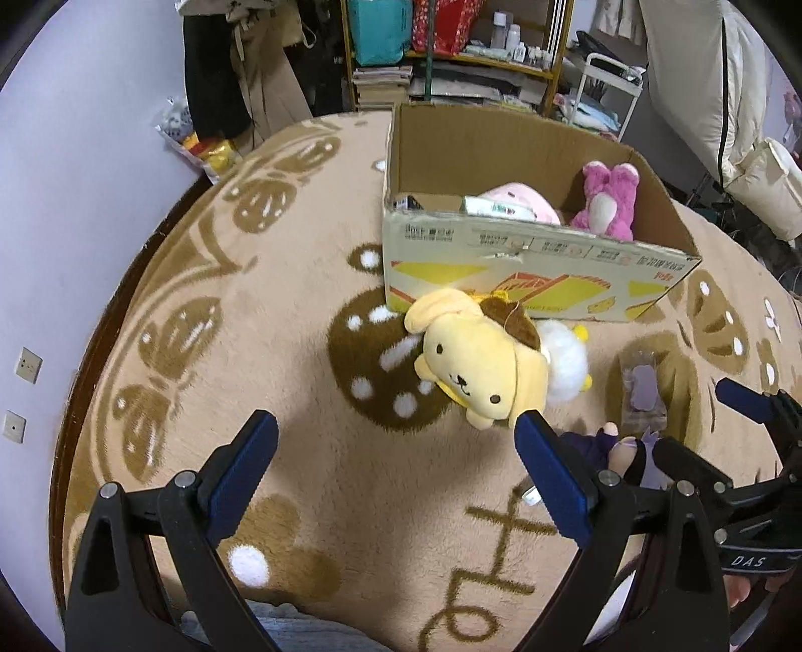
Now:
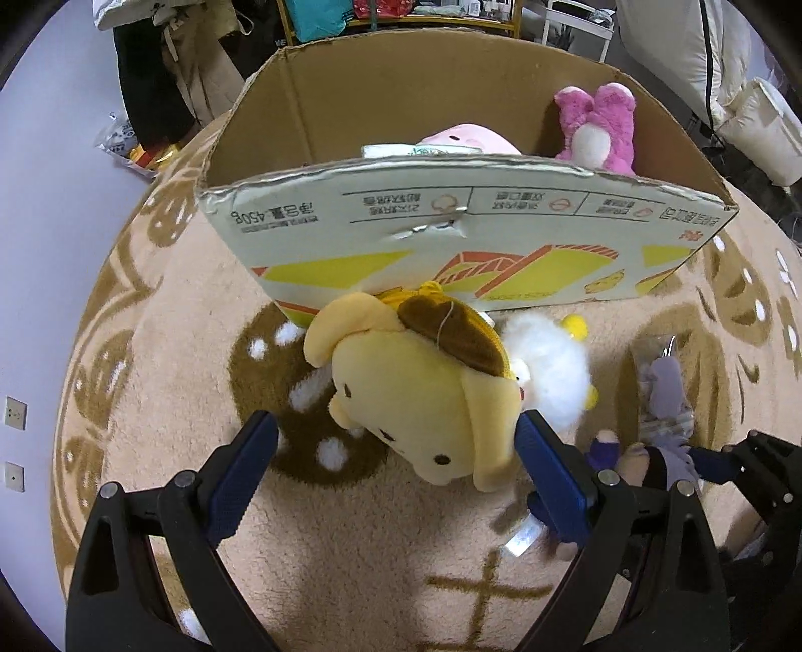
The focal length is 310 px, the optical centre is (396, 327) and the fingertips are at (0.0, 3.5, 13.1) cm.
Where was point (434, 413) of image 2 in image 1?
[496, 363]
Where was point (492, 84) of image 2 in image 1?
[539, 154]
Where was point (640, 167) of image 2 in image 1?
[636, 227]
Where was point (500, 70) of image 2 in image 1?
[547, 145]
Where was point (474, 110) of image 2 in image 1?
[523, 170]
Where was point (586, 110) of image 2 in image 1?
[604, 181]
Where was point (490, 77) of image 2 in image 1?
[539, 149]
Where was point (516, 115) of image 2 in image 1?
[553, 177]
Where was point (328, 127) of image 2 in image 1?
[417, 167]
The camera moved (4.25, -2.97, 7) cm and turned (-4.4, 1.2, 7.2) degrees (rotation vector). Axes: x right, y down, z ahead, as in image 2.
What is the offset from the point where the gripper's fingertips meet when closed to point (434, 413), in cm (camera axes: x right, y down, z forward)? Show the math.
Same point in image 1: (496, 363)
Lens distortion: small
With the camera's turn undone = (496, 363) rotated by (4.4, -1.2, -7.2) degrees = (491, 327)
Disparity in y = 327 - 413 = -86 px
Pixels from centre = 327 - 327 = 0 px
Depth = (focal length × move down - pixels from centre × move ahead) / disparity = (310 × (-2.97) - 0 × 7) / (-86) = (-920.7 - 0) / (-86) = -920.7 / (-86) = 10.7 cm
Right of the camera = (x - centre x) × depth / focal length = (434 - 396) × 10.7 / 310 = 1.3 cm
Down from the camera = (y - centre y) × depth / focal length = (413 - 327) × 10.7 / 310 = 3.0 cm
From the fingertips = (right, down, depth) - fingertips = (1.3, 3.0, 10.7) - (0.0, 3.5, 13.1) = (1.3, -0.5, -2.4) cm
Between the fingers? maybe
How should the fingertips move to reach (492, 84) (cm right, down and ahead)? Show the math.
Same point in image 1: (539, 154)
Lens distortion: too large to triangulate
Estimated depth ≈ 15.5 cm
Right of the camera ≈ 6.5 cm
Down from the camera ≈ -16.5 cm
From the fingertips = (right, down, depth) - fingertips = (6.5, -16.5, 15.5) - (0.0, 3.5, 13.1) = (6.5, -20.0, 2.4) cm
Between the fingers? no
